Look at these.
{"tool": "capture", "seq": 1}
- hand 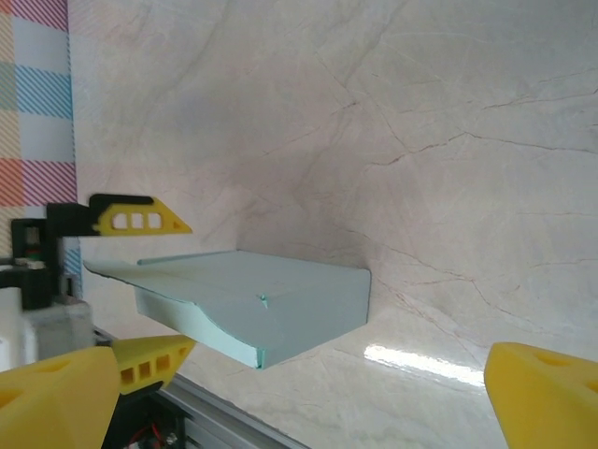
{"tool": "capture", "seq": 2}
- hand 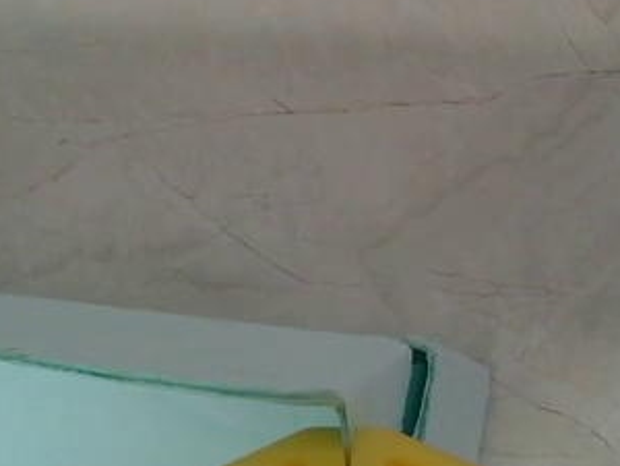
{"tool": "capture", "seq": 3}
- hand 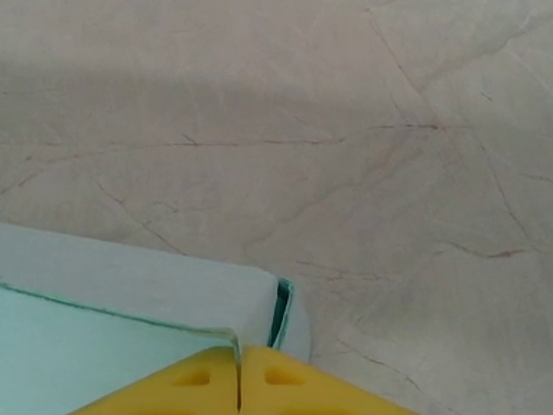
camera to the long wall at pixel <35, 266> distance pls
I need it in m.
Estimated at 0.119 m.
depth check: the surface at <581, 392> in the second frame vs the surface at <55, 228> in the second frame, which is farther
The surface at <55, 228> in the second frame is further away.
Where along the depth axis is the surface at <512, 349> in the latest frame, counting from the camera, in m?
It's about 0.207 m away.
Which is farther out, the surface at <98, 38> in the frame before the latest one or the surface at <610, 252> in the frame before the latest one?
the surface at <98, 38> in the frame before the latest one
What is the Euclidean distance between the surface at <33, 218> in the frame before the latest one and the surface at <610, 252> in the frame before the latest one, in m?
roughly 0.174 m
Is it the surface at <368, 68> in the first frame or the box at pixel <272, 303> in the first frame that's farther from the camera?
The surface at <368, 68> in the first frame, it's more distant.
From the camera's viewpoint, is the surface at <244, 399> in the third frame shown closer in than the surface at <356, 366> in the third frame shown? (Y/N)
Y
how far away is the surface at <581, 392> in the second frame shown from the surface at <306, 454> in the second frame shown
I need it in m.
About 0.142 m apart.
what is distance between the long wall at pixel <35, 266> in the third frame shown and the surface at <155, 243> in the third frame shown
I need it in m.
Somewhere around 0.109 m.
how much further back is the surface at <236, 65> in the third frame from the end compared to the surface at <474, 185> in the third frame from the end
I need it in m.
The surface at <236, 65> in the third frame from the end sits 0.140 m further back.
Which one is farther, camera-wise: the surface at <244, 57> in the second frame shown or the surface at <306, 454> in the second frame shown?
The surface at <244, 57> in the second frame shown.
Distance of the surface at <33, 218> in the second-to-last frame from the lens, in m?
That's 0.262 m.
